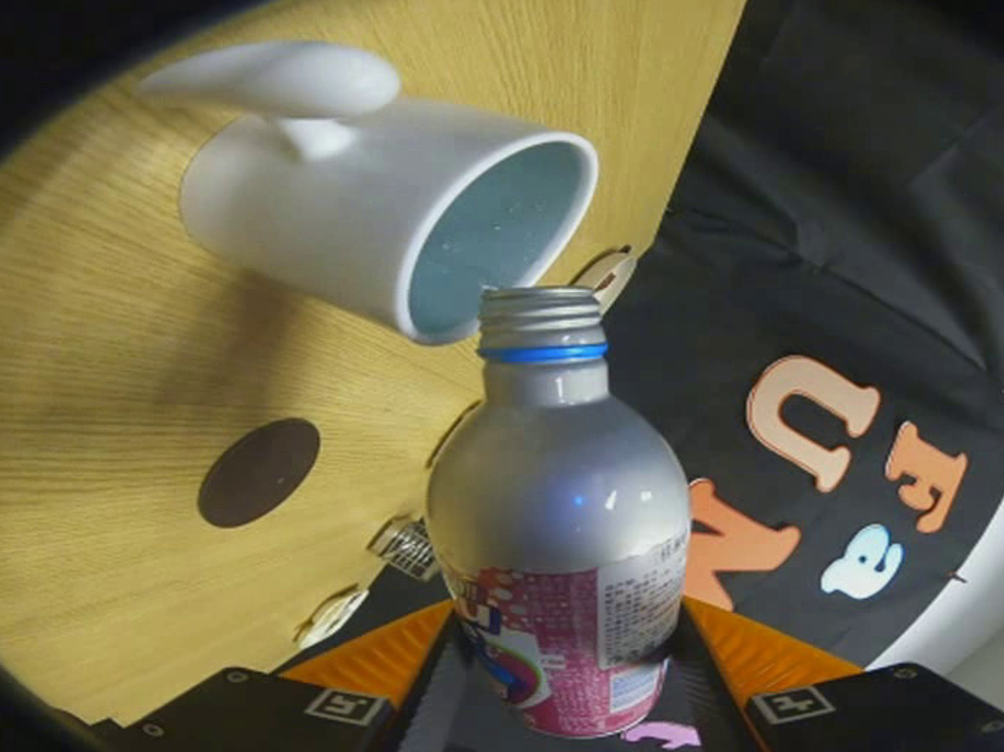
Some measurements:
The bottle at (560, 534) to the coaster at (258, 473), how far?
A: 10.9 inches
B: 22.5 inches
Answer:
A
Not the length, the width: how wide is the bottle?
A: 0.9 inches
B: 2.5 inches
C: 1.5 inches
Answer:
B
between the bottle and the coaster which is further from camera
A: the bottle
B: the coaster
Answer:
B
